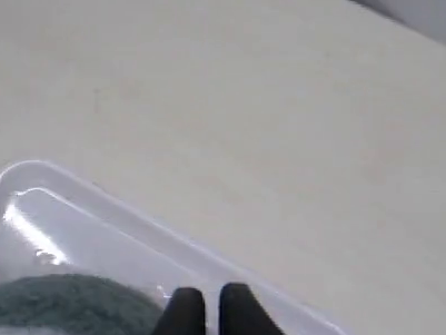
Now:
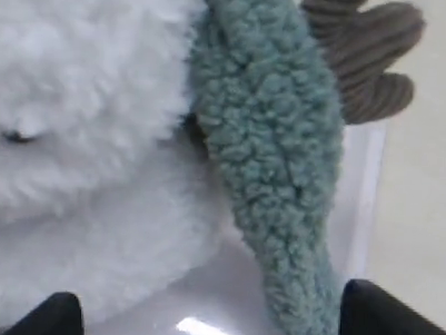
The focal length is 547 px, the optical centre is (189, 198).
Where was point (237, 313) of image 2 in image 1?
out of view
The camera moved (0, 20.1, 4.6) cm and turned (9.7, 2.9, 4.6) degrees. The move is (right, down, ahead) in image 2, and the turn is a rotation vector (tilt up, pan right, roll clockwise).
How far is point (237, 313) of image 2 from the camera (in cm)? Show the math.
In image 1: out of view, so can't triangulate
Depth by eye ≈ 23.3 cm
